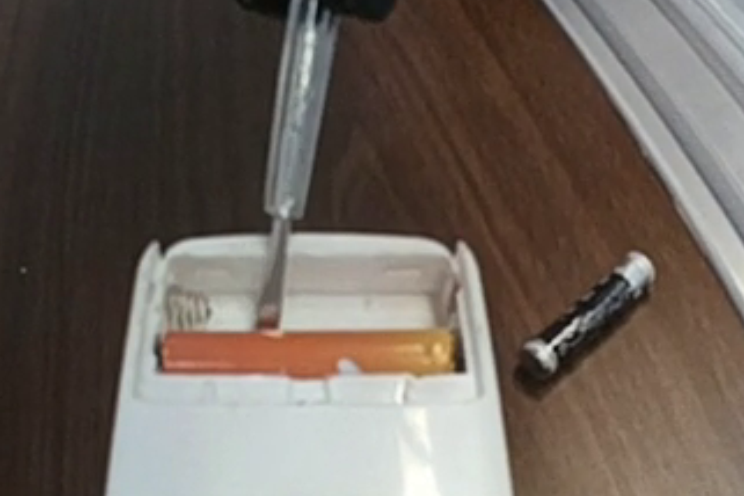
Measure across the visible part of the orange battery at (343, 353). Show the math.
True size ~ 4.3 cm
Edge pixels: (160, 355), (455, 352)
Size in the image = sqrt((455 - 160)**2 + (355 - 352)**2) = 295 px
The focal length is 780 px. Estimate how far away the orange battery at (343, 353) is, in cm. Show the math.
Depth = focal length * true size / size in the image = 780 * 4.3 / 295 = 11.4 cm
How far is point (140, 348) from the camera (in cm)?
11.1
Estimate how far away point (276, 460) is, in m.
0.10
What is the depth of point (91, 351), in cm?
20.9
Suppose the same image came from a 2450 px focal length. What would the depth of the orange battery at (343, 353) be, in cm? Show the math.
Depth = focal length * true size / size in the image = 2450 * 4.3 / 295 = 35.7 cm
